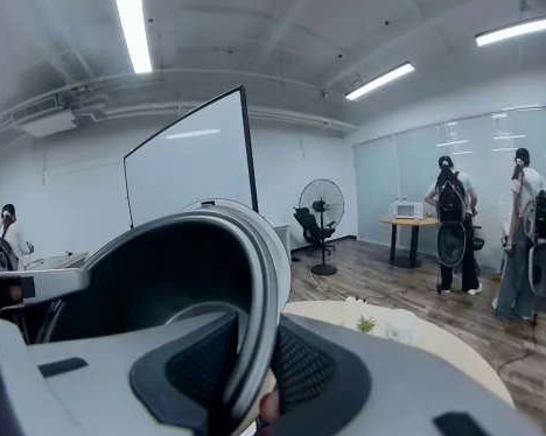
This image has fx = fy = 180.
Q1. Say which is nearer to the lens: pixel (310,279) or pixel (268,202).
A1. That's pixel (310,279).

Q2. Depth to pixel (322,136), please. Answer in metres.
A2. That's 3.81 meters.

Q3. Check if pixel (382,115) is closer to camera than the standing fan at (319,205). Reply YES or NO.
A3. NO

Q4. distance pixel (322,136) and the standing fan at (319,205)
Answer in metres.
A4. Somewhere around 2.12 meters.

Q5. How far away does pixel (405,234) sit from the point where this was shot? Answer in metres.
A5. Roughly 3.06 meters.

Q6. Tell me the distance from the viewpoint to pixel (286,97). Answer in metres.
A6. It's roughly 3.13 meters from the lens.

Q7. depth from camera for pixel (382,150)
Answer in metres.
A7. Around 3.35 meters.

